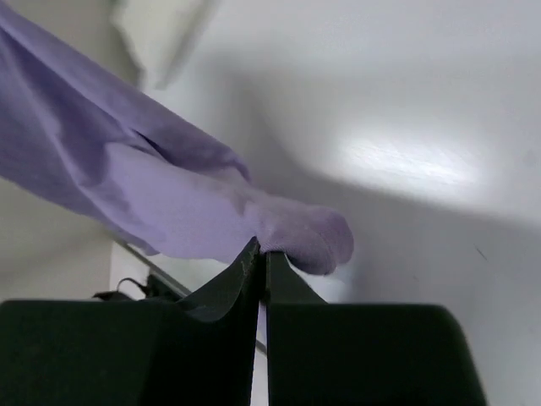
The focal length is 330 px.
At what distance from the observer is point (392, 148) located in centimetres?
39.9

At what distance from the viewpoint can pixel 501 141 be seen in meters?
0.327

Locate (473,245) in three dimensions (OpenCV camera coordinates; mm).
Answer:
(203, 47, 342)

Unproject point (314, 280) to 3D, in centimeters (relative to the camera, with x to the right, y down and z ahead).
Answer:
(5.1, 11.3, 47.1)

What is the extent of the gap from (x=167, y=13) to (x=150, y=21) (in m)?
0.064

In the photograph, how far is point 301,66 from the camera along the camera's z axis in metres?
0.492

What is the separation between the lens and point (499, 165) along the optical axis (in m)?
0.328

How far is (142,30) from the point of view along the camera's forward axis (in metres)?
0.722

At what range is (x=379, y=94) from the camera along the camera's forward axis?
409mm

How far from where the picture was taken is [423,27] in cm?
37.7

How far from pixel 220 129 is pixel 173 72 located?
205mm

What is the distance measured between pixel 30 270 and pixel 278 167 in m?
0.636

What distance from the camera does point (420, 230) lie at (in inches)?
14.84

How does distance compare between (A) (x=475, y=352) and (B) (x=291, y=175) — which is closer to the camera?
(A) (x=475, y=352)

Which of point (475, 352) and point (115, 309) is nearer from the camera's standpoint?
point (115, 309)

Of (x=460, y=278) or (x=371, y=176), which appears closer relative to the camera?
(x=460, y=278)

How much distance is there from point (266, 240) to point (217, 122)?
527 millimetres

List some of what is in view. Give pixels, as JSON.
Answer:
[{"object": "cloth", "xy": [169, 194]}]
